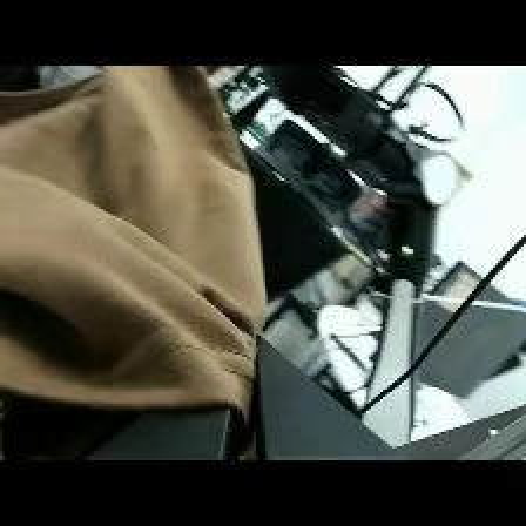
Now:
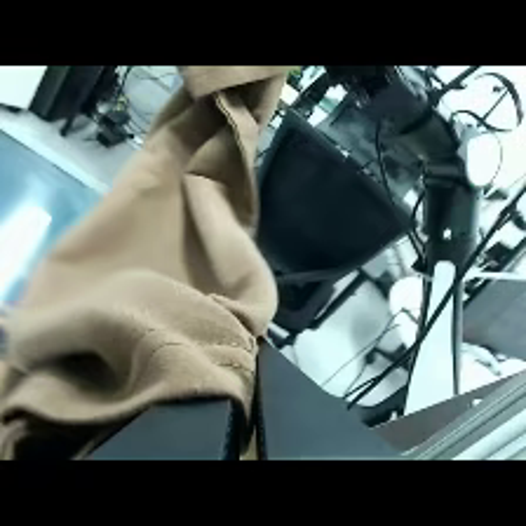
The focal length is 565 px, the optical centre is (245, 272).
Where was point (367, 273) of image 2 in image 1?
[295, 298]
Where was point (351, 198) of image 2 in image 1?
[286, 223]
